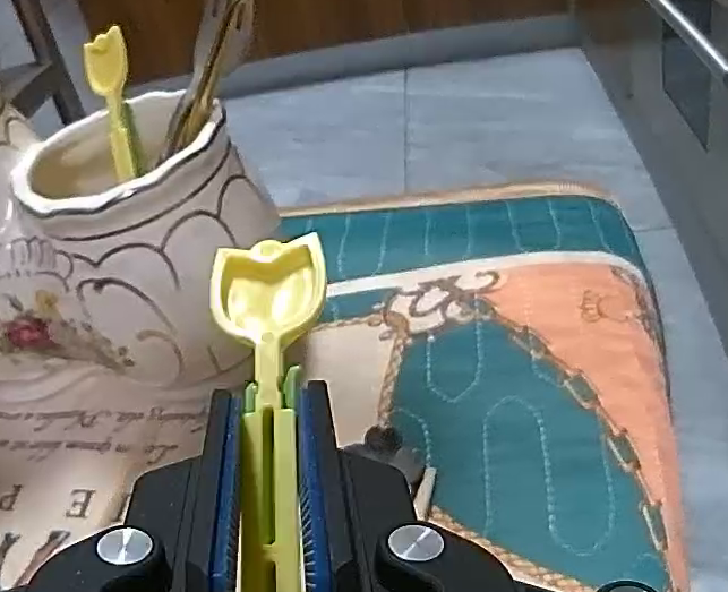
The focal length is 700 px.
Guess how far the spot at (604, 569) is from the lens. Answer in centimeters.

~18.1 cm.

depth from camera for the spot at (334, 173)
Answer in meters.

~1.357 m.

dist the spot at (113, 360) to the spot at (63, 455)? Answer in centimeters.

~4.9 cm.

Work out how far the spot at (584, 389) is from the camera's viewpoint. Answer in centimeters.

~23.0 cm.

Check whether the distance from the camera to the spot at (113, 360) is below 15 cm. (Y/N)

N.

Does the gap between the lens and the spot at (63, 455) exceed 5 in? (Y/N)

Y.

